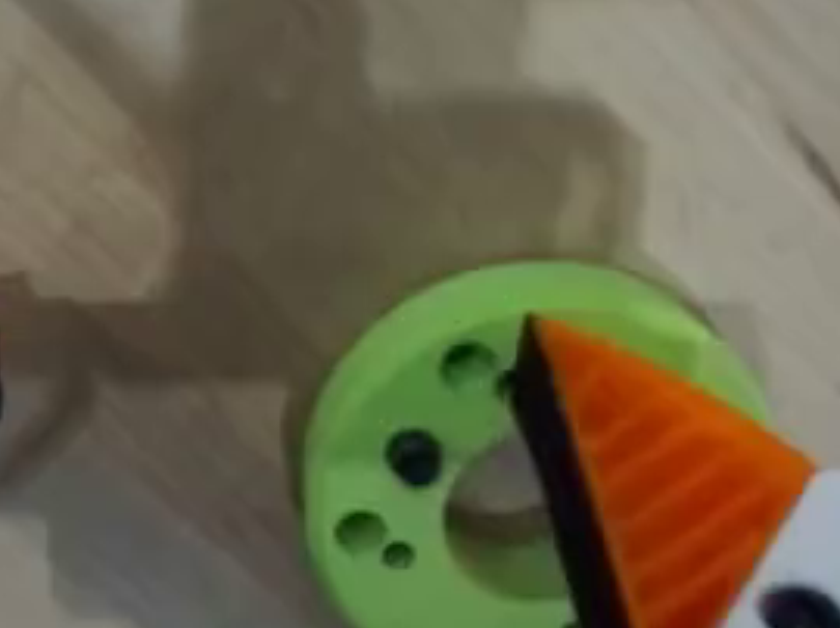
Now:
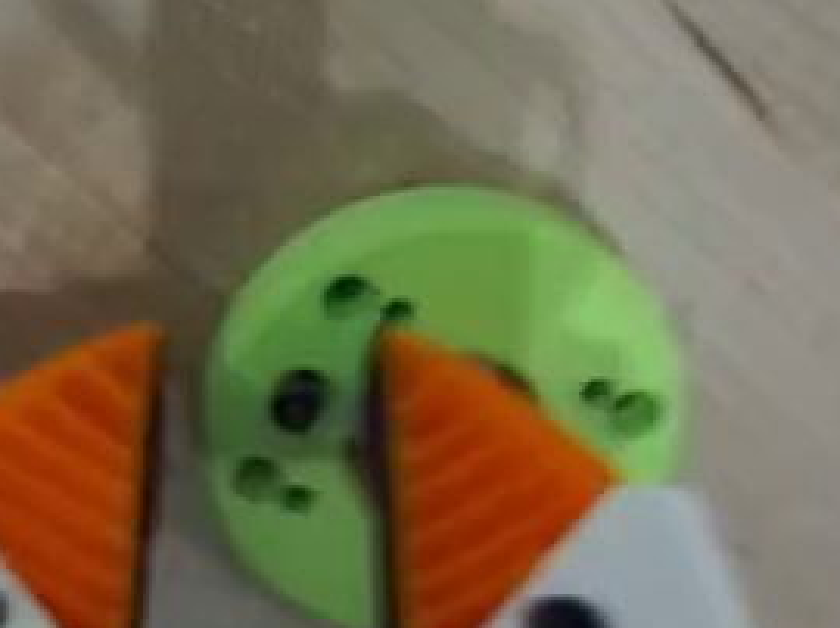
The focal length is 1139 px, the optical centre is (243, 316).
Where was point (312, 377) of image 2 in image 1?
[422, 438]
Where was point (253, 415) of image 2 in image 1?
[354, 481]
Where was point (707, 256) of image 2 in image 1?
[799, 362]
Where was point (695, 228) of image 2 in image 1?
[790, 334]
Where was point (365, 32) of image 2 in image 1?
[492, 125]
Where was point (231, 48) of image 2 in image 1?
[364, 130]
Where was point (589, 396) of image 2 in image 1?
hidden
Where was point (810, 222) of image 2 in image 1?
out of view
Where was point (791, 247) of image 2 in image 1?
out of view
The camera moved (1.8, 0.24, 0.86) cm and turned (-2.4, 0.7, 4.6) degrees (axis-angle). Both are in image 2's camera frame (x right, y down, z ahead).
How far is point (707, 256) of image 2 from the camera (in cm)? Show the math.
In image 1: (799, 362)
Lens distortion: small
Without the rotation = (799, 362) rotated by (2.4, -0.7, -4.6) degrees = (782, 270)
Parallax in x = 782 - 707 = 75 px
Pixels from centre = 782 - 243 = 539 px
Depth = (focal length · move right - pixels from centre · move ahead) / parallax = (1139 · 1.8 - 539 · 0.86) / 75 = (2050.2 - 463.54) / 75 = 1586.66 / 75 = 21.2 cm
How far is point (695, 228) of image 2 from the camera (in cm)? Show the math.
In image 1: (790, 334)
Lens distortion: small
Without the rotation = (790, 334) rotated by (2.4, -0.7, -4.6) degrees = (771, 243)
Parallax in x = 771 - 695 = 76 px
Pixels from centre = 771 - 243 = 528 px
Depth = (focal length · move right - pixels from centre · move ahead) / parallax = (1139 · 1.8 - 528 · 0.86) / 76 = (2050.2 - 454.08) / 76 = 1596.12 / 76 = 21.0 cm
